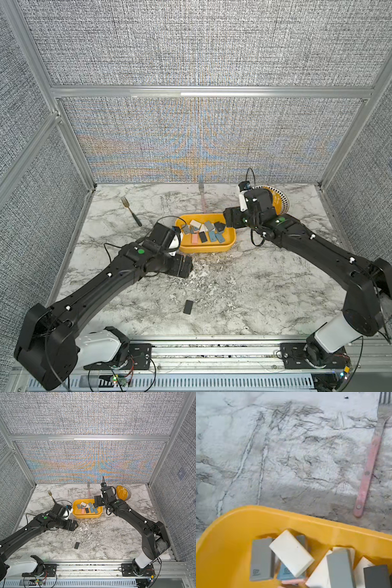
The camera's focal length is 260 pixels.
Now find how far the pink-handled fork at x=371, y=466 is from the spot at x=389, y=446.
Between the spot at x=389, y=446 and the pink-handled fork at x=371, y=466, the distance is 1.7 inches.
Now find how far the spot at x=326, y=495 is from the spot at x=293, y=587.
Between the spot at x=293, y=587 and the spot at x=326, y=495, the distance is 4.8 inches.
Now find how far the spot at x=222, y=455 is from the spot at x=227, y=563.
Between the spot at x=227, y=563 and the spot at x=222, y=455, the distance is 7.4 inches.
